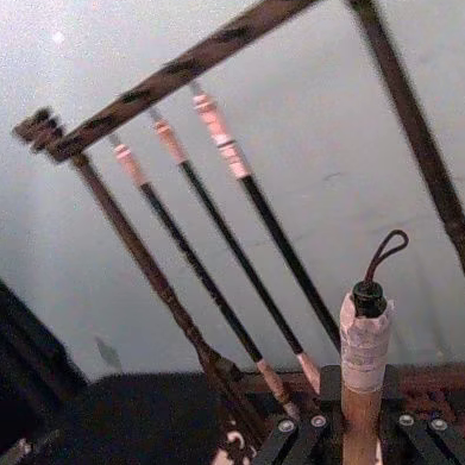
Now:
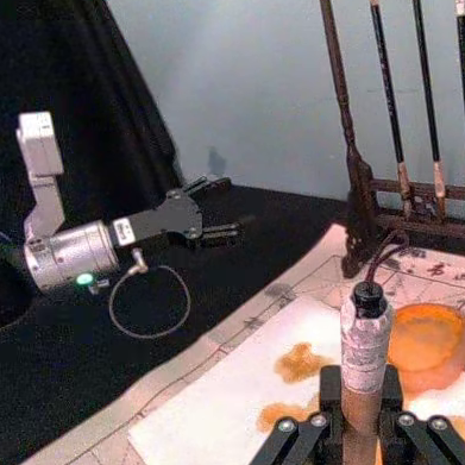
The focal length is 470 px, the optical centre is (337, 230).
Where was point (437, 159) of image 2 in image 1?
[297, 350]
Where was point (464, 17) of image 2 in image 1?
[249, 178]
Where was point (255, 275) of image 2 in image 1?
out of view
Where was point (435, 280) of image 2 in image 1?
out of view
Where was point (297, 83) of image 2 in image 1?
hidden
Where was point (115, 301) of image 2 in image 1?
out of view
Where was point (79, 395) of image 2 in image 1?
out of view
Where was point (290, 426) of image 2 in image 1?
on the gripper
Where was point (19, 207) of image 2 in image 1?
out of view
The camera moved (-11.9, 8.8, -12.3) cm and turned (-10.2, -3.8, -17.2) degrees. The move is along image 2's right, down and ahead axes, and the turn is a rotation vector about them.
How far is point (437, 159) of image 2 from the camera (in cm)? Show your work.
Match in image 1: (297, 350)
Lens distortion: small
With the camera's turn undone = (297, 350) rotated by (10.2, 3.8, 17.2) degrees = (308, 253)
Shift in x = 308 - 437 = -129 px
Pixels from centre = 308 - 337 = -29 px
Depth = (focal length × move right - pixels from centre × move ahead) / shift = (470 × (-11.9) - (-29) × (-12.3)) / (-129) = (-5593 - 356.7) / (-129) = -5949.7 / (-129) = 46.1 cm
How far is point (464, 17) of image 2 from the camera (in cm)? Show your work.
Match in image 1: (249, 178)
Lens distortion: small
With the camera's turn undone = (249, 178) rotated by (10.2, 3.8, 17.2) degrees = (310, 73)
Shift in x = 310 - 464 = -154 px
Pixels from centre = 310 - 337 = -27 px
Depth = (focal length × move right - pixels from centre × move ahead) / shift = (470 × (-11.9) - (-27) × (-12.3)) / (-154) = (-5593 - 332.1) / (-154) = -5925.1 / (-154) = 38.5 cm
